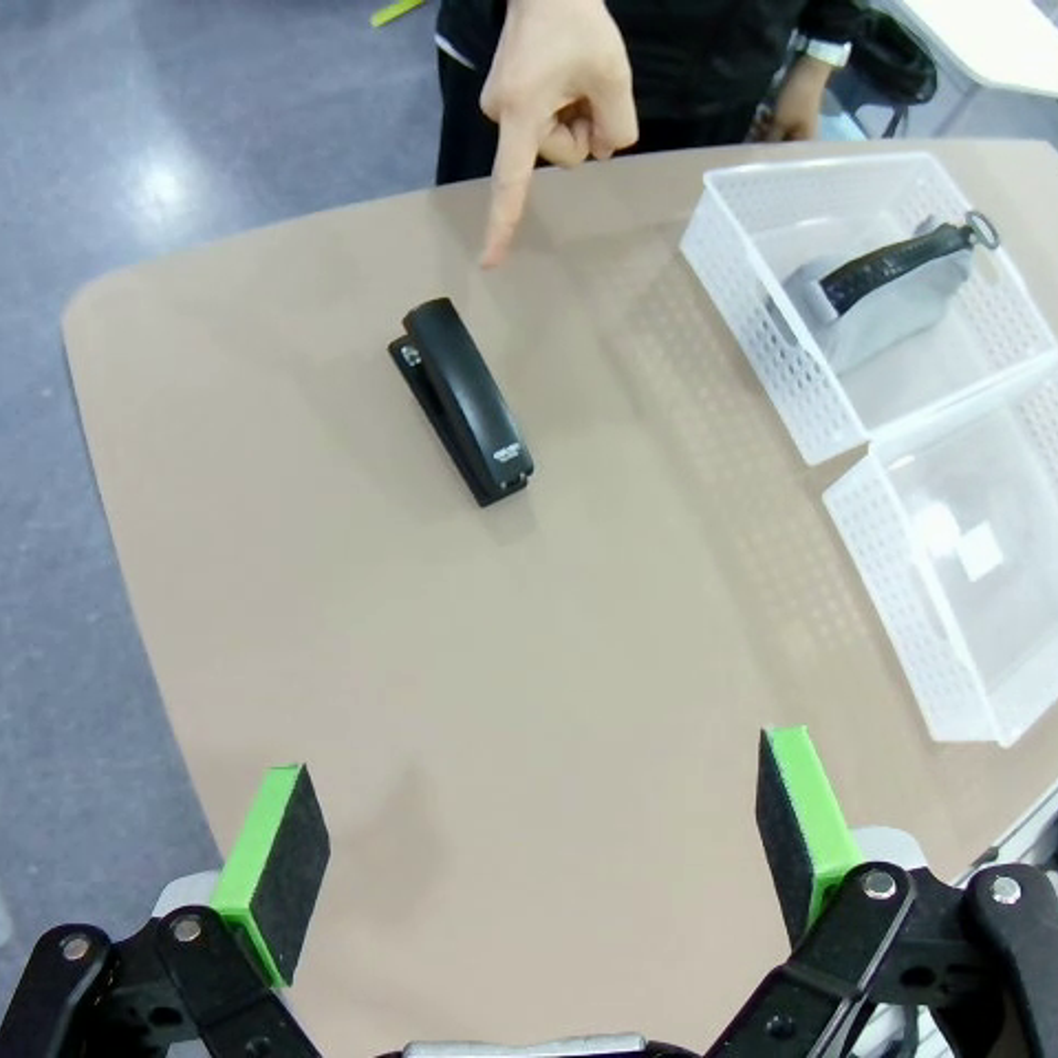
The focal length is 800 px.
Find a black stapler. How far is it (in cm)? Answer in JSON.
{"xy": [439, 362], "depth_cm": 43.7}
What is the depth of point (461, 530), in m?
0.463
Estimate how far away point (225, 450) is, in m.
0.451
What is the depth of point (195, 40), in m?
1.729
